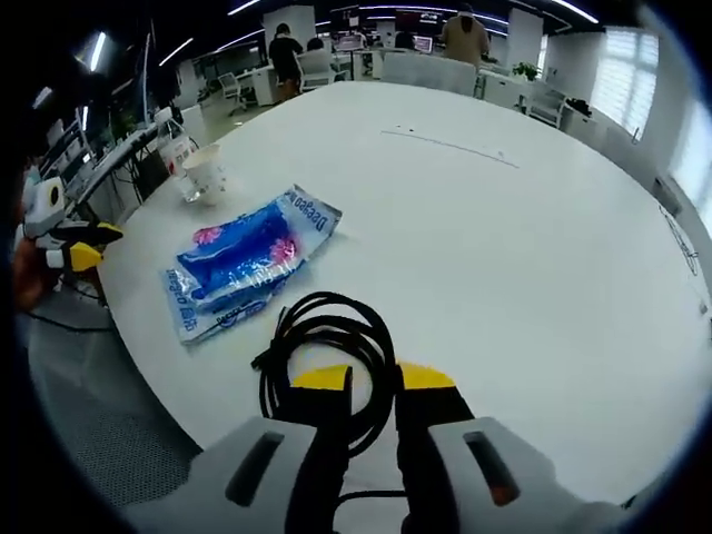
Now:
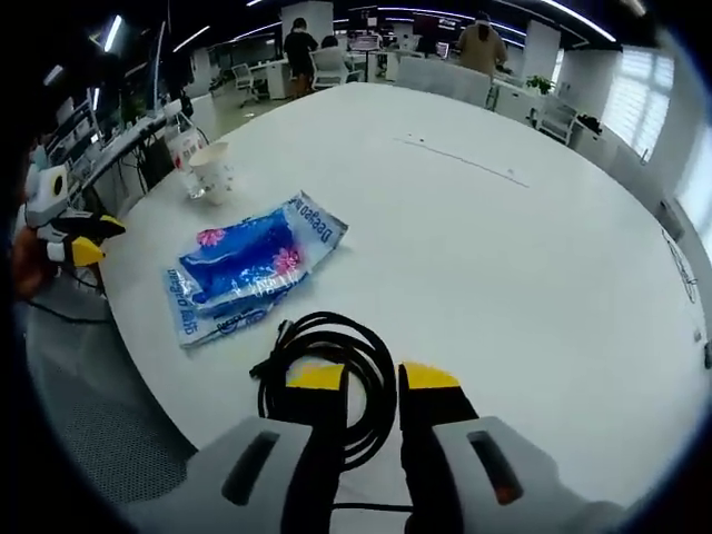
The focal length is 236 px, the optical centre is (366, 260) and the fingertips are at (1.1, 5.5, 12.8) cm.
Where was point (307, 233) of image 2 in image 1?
[302, 223]
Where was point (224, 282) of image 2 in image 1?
[222, 276]
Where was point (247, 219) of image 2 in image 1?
[242, 216]
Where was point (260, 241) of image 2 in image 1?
[256, 233]
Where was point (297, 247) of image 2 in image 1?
[293, 236]
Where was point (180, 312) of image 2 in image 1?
[180, 310]
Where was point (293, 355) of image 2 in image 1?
[293, 342]
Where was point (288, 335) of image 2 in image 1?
[287, 321]
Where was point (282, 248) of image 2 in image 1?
[277, 239]
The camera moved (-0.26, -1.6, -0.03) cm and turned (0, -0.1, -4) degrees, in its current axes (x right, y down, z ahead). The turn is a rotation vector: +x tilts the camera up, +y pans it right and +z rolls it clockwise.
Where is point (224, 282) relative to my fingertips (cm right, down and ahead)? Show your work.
In image 1: (222, 276)
Lens distortion: too large to triangulate
Depth by eye ~ 19.9 cm
Right of the camera ~ -13.8 cm
Down from the camera ~ 2.1 cm
Offset = (right, down, depth) - fingertips = (-13.8, 2.1, 19.9) - (1.1, 5.5, 12.8) = (-14.9, -3.4, 7.1) cm
Between the fingers? no
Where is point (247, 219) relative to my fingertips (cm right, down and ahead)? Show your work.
In image 1: (242, 216)
Lens distortion: too large to triangulate
Depth by eye ~ 26.3 cm
Right of the camera ~ -14.7 cm
Down from the camera ~ -5.0 cm
Offset = (right, down, depth) - fingertips = (-14.7, -5.0, 26.3) - (1.1, 5.5, 12.8) = (-15.8, -10.5, 13.5) cm
Between the fingers? no
